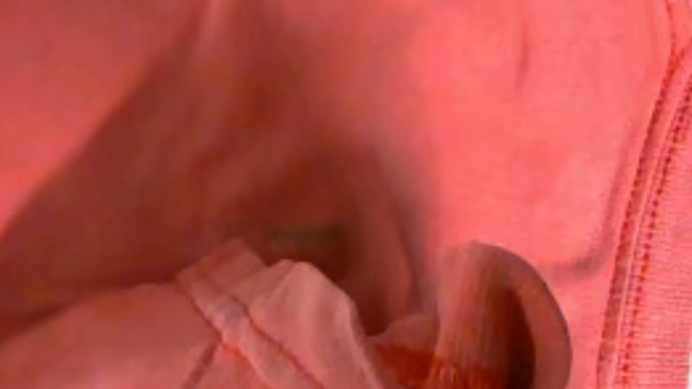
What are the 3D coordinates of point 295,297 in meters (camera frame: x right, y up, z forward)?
(-0.012, -0.026, 0.218)

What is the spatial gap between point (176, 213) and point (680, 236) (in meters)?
0.135

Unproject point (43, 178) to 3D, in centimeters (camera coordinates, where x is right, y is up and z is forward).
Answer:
(-8.6, 0.5, 25.9)

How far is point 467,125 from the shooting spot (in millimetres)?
215

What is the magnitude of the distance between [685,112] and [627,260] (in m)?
0.038

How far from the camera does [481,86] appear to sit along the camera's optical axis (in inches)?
8.42

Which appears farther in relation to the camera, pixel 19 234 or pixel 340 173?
pixel 19 234

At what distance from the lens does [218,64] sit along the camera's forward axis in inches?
9.50

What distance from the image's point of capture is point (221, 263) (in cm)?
23.8

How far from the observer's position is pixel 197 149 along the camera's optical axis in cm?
24.4

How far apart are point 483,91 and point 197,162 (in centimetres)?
8.3

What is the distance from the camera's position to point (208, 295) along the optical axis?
0.234m

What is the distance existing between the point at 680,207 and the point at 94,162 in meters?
0.161

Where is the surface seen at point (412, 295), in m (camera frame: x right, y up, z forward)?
(0.017, -0.026, 0.220)

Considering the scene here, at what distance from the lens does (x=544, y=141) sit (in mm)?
209

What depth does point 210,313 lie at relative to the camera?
0.758 ft

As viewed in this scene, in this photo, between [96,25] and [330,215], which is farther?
[96,25]

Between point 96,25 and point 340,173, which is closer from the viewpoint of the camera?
point 340,173

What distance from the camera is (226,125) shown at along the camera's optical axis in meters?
0.241

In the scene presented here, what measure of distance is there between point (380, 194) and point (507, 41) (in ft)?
0.167

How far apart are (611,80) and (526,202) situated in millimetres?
36
